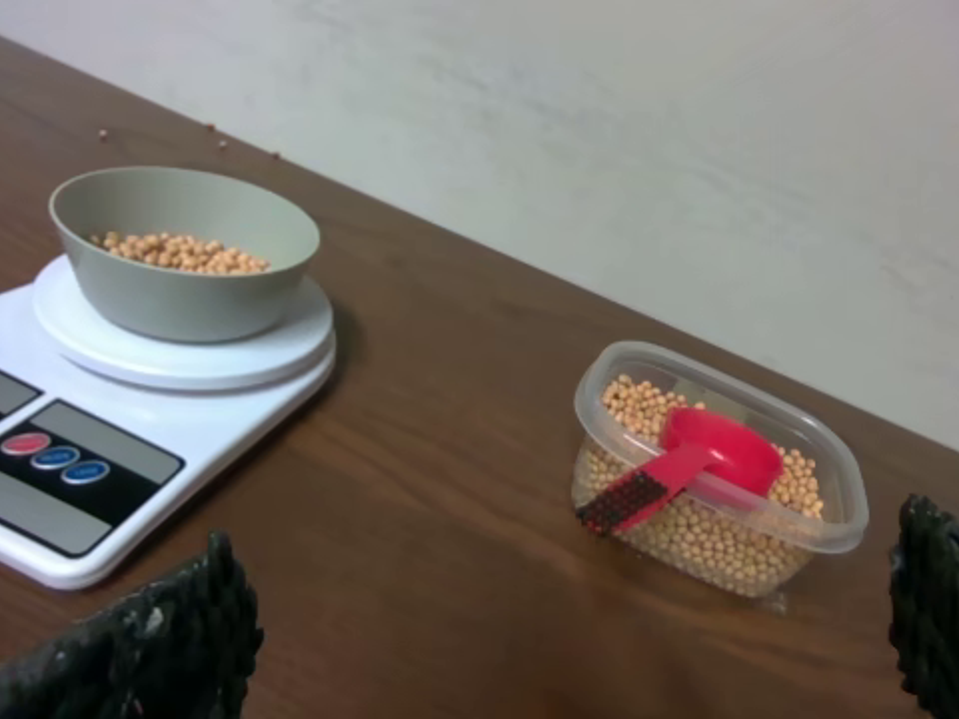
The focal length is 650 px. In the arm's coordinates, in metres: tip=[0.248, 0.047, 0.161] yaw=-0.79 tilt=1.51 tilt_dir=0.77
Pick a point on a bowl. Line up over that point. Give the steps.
Bowl: at (180, 306)
Spot straight below the gripper: below the picture
Error right in the picture ≈ -0.147 m
Error up in the picture ≈ 0.196 m
Picture right, in the arm's axes = (cos(yaw), sin(yaw)) = (cos(-0.79), sin(-0.79)) = (0.704, -0.710)
Picture up, in the arm's axes = (-sin(yaw), cos(yaw)) = (0.710, 0.704)
Move = error right · picture right + error up · picture up = -0.147 · (0.704, -0.710) + 0.196 · (0.710, 0.704) = (0.036, 0.242) m
Goal = tip + move = (0.248, 0.047) + (0.036, 0.242) = (0.284, 0.289) m
Length of the move = √(0.036² + 0.242²) = 0.245 m
Lined up before the move (within 0.02 m)? 0.245 ≥ 0.02, so no
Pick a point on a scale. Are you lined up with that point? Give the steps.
Scale: at (86, 418)
Spot straight below the gripper: below the picture
Error right in the picture ≈ -0.166 m
Error up in the picture ≈ 0.163 m
Picture right, in the arm's axes = (cos(yaw), sin(yaw)) = (cos(-0.79), sin(-0.79)) = (0.704, -0.710)
Picture up, in the arm's axes = (-sin(yaw), cos(yaw)) = (0.710, 0.704)
Move = error right · picture right + error up · picture up = -0.166 · (0.704, -0.710) + 0.163 · (0.710, 0.704) = (-0.001, 0.233) m
Goal = tip + move = (0.248, 0.047) + (-0.001, 0.233) = (0.247, 0.280) m
Length of the move = √((-0.001)² + 0.233²) = 0.233 m
Lined up (within 0.02 m)? 0.233 ≥ 0.02, so no
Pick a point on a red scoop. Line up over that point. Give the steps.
Red scoop: at (712, 446)
Spot straight below the gripper: below the picture
Error right in the picture ≈ 0.113 m
Error up in the picture ≈ 0.201 m
Picture right, in the arm's axes = (cos(yaw), sin(yaw)) = (cos(-0.79), sin(-0.79)) = (0.704, -0.710)
Picture up, in the arm's axes = (-sin(yaw), cos(yaw)) = (0.710, 0.704)
Move = error right · picture right + error up · picture up = 0.113 · (0.704, -0.710) + 0.201 · (0.710, 0.704) = (0.222, 0.061) m
Goal = tip + move = (0.248, 0.047) + (0.222, 0.061) = (0.470, 0.108) m
Length of the move = √(0.222² + 0.061²) = 0.230 m
Lined up before the move (within 0.02 m)? 0.230 ≥ 0.02, so no
